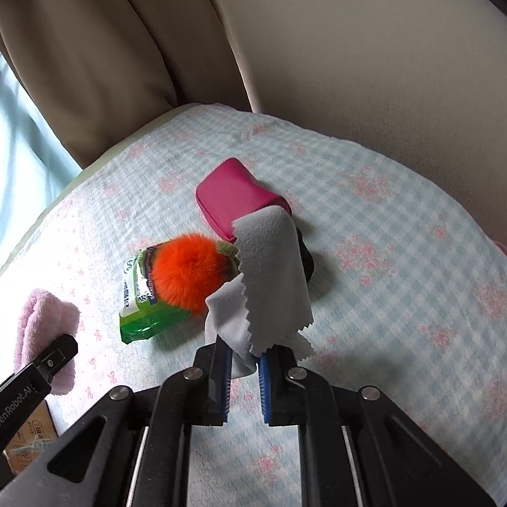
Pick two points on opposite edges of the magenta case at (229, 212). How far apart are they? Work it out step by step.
Actual size ≈ 6.9 cm
Edges: (212, 229), (261, 184)
Size in pixels = √((261 − 212)² + (229 − 184)²) = 67 px
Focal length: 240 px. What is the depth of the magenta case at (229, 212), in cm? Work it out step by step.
Distance from the camera = focal length × actual size ÷ size in pixels = 240 × 6.9 ÷ 67 = 24.7 cm
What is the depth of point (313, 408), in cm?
5.7
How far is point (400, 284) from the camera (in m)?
0.18
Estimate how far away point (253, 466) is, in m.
0.15
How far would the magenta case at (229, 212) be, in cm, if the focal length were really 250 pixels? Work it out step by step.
Distance from the camera = focal length × actual size ÷ size in pixels = 250 × 6.9 ÷ 67 = 25.7 cm
